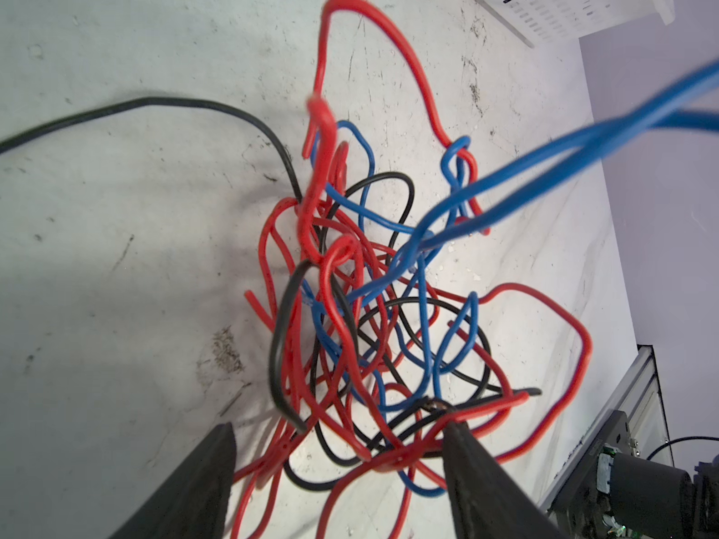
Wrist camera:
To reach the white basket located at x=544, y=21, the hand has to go right.
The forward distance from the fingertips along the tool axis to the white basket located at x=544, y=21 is 12.2in.
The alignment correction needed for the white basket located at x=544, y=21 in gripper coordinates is 8.1in to the right and 6.1in up.
